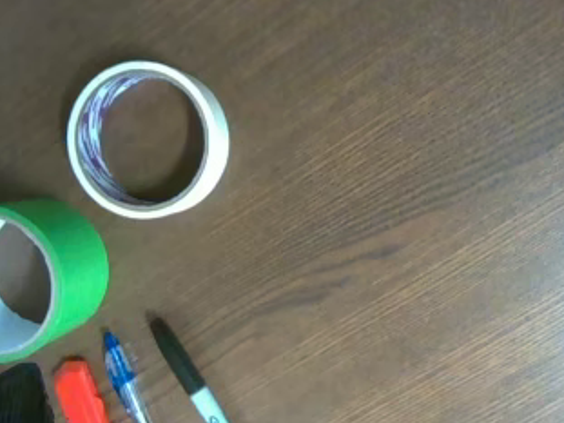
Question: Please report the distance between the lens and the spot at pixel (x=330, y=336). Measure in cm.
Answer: I'd say 36.2 cm.

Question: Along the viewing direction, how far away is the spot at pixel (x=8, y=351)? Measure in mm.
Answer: Roughly 353 mm.

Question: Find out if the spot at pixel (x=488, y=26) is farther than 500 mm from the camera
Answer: no

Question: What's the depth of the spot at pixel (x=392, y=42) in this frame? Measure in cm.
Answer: The camera is 33.4 cm from the spot at pixel (x=392, y=42).

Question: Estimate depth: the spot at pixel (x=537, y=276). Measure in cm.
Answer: Roughly 33.2 cm.

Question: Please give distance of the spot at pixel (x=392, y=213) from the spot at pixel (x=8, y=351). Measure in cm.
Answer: 23.4 cm

